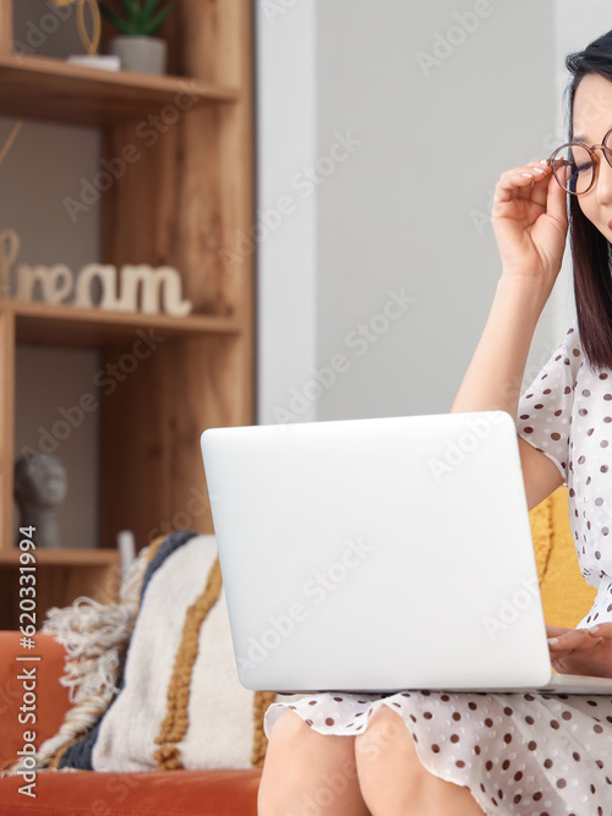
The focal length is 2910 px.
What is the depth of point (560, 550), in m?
3.635
